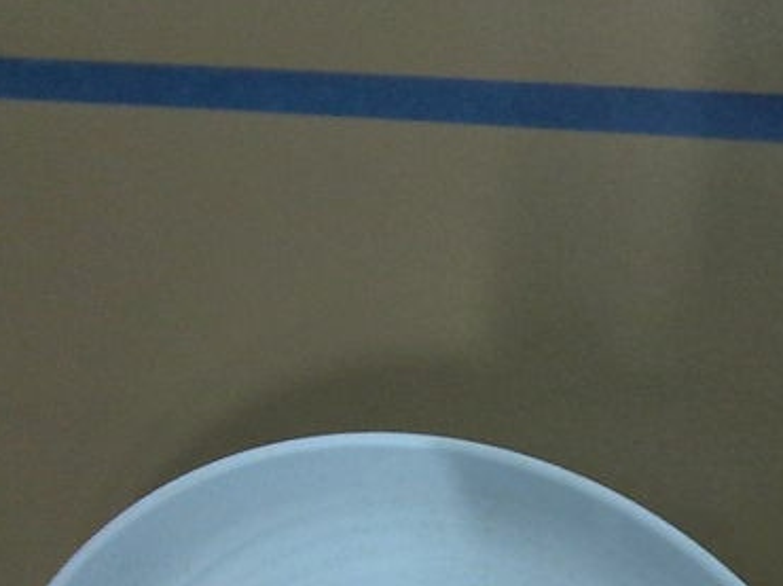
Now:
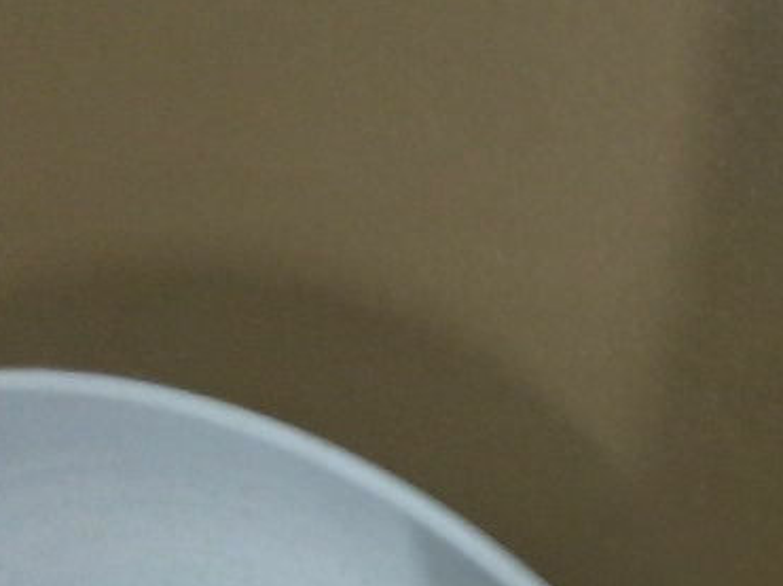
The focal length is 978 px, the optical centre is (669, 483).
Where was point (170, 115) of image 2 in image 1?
[405, 255]
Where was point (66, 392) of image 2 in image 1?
[365, 441]
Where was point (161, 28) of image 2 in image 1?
[400, 197]
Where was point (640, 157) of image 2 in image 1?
[730, 277]
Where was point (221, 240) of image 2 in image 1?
[439, 338]
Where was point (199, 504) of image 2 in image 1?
[435, 517]
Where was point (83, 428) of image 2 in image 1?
[366, 466]
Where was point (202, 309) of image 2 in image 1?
[424, 386]
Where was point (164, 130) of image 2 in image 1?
[400, 265]
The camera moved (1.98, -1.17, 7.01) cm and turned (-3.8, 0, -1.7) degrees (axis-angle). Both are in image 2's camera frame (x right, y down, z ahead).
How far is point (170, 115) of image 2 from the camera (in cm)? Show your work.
Same point in image 1: (405, 255)
Lens distortion: small
Without the rotation = (405, 255) rotated by (3.8, 0, 1.7) degrees = (408, 177)
Shift in x = 408 - 170 = 238 px
Pixels from centre = 408 - 669 = -261 px
Depth = (focal length × move right - pixels from centre × move ahead) / shift = (978 × 1.98 - (-261) × 7.01) / 238 = (1936.44 - (-1829.61)) / 238 = 3766.05 / 238 = 15.8 cm
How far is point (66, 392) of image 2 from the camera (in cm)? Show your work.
Same point in image 1: (365, 441)
Lens distortion: small
Without the rotation = (365, 441) rotated by (3.8, 0, 1.7) degrees = (366, 367)
Shift in x = 366 - 66 = 300 px
Pixels from centre = 366 - 669 = -303 px
Depth = (focal length × move right - pixels from centre × move ahead) / shift = (978 × 1.98 - (-303) × 7.01) / 300 = (1936.44 - (-2124.03)) / 300 = 4060.47 / 300 = 13.5 cm
